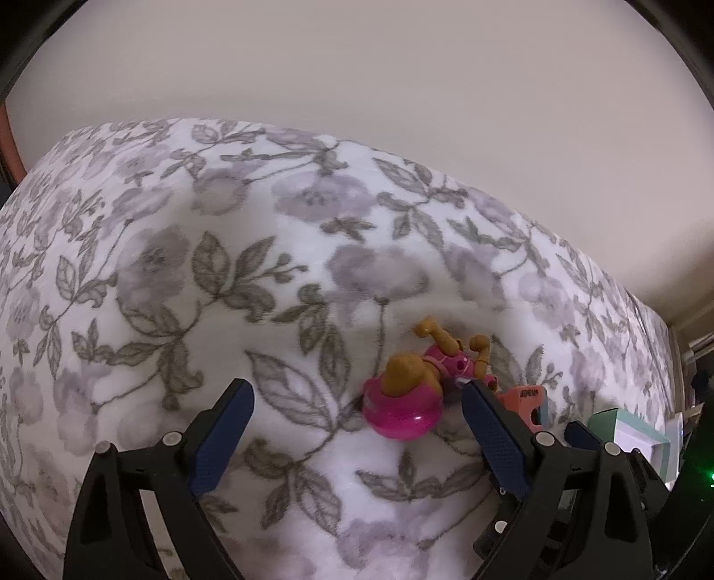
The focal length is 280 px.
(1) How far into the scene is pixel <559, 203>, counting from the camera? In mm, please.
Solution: 237 mm.
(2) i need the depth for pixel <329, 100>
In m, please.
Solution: 0.222 m.
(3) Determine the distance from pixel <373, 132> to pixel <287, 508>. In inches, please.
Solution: 12.5 in.
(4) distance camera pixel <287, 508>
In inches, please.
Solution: 4.2 in.
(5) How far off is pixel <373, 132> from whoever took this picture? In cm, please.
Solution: 24.2 cm.
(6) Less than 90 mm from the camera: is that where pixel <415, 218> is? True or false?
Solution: False.
